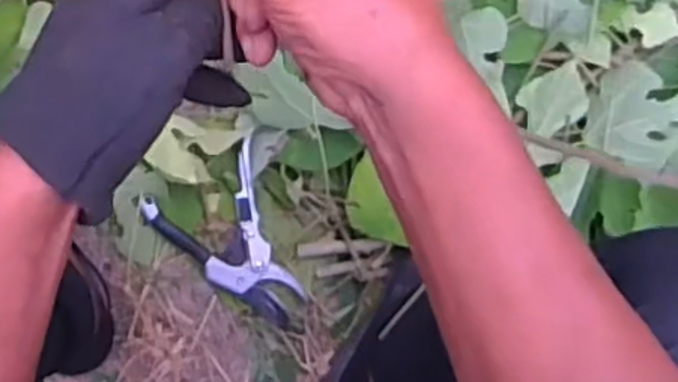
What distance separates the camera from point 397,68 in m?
0.304

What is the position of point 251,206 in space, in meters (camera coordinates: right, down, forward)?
(-0.089, 0.016, 0.862)

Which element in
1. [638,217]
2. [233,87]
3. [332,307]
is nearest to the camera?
[233,87]

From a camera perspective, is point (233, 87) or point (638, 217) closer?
point (233, 87)

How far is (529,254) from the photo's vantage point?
12.68 inches

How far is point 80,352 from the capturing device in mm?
665

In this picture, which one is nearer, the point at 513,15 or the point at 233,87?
the point at 233,87

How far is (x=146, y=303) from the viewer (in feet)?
2.696

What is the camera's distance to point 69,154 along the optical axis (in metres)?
0.320

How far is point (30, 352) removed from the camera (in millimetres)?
348

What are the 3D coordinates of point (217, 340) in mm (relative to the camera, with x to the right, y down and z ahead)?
(-125, 154, 863)

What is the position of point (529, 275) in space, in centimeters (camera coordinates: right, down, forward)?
(6.9, 3.1, 32.2)

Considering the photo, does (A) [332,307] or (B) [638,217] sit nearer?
(B) [638,217]

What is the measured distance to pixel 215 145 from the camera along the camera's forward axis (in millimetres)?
839

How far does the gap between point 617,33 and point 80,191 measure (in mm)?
611

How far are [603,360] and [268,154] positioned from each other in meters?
0.565

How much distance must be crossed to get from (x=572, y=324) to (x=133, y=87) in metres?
0.186

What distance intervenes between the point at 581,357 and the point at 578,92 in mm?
533

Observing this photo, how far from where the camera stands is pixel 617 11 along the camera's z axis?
802 millimetres

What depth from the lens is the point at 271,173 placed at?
866mm

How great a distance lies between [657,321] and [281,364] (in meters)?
0.471

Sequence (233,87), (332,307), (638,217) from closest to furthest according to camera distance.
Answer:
(233,87)
(638,217)
(332,307)

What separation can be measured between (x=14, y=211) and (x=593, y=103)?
0.620 metres
